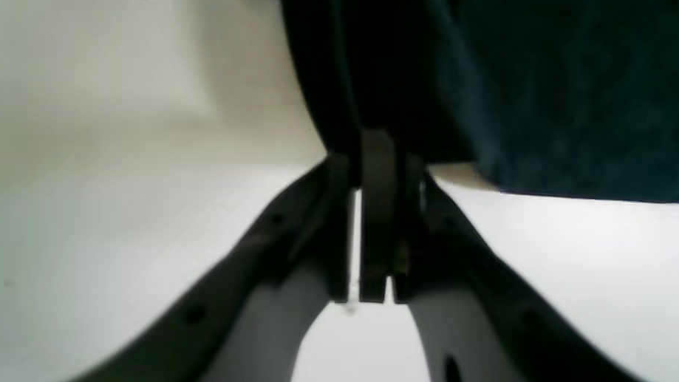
Looking at the surface at (283, 91) and the T-shirt at (588, 56), the camera sits closer to the surface at (283, 91).
The photo places the surface at (528, 28) at a depth of 154 mm.
Judging by eye, the surface at (506, 43) is 154 mm from the camera.
